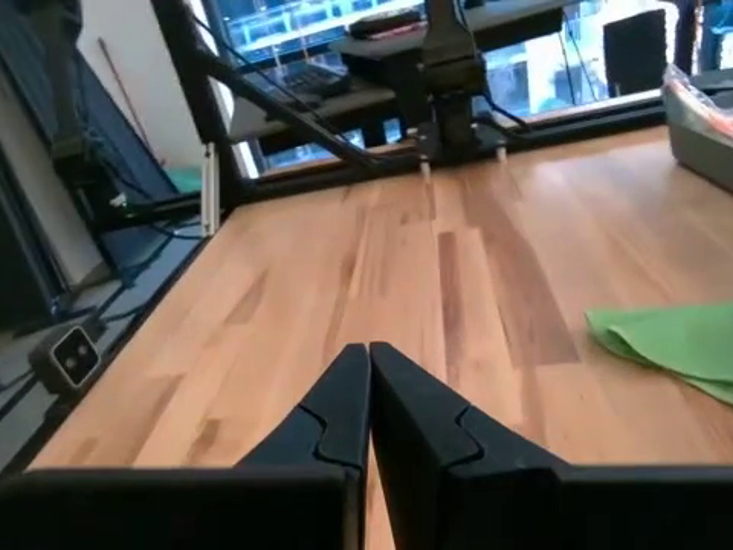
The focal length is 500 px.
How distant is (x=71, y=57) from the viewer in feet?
2.56

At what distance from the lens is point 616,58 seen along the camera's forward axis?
10.663 ft

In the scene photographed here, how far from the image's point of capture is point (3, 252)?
2347mm

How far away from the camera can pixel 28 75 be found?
231.9 centimetres

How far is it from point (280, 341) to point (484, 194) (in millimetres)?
328

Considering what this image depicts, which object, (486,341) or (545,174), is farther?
(545,174)

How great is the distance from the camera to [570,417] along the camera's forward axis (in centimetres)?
30.2

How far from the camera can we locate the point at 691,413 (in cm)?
28.9

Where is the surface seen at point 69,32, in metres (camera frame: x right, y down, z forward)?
(-0.496, -0.405, 0.781)

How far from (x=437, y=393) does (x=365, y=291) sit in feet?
1.31

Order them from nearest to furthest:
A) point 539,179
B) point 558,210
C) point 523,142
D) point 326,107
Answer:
point 558,210, point 539,179, point 523,142, point 326,107

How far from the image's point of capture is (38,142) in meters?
2.61

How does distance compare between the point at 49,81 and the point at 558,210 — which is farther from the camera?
the point at 49,81

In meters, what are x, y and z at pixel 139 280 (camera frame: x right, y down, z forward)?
(-1.337, 0.031, 2.811)

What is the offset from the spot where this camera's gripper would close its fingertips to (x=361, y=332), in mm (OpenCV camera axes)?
(-7, 30, 313)

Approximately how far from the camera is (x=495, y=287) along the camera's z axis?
1.435ft

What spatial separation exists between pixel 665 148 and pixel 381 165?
14.23 inches

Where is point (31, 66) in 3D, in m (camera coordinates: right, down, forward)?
(-1.693, -1.054, 2.345)

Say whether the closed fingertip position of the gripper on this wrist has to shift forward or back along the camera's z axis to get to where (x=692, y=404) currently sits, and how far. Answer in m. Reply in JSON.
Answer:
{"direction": "forward", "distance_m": 0.184}

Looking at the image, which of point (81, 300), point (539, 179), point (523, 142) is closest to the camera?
point (539, 179)

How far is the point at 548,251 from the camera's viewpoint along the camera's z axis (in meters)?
0.47

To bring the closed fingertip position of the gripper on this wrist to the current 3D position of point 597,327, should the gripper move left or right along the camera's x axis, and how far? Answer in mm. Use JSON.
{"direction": "right", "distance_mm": 153}

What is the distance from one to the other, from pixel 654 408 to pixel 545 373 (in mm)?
63

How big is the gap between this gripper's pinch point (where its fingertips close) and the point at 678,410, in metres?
0.26

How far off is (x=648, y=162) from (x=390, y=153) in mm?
362

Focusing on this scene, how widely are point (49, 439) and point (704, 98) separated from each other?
2.255ft

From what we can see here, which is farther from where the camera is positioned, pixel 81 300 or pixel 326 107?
pixel 81 300
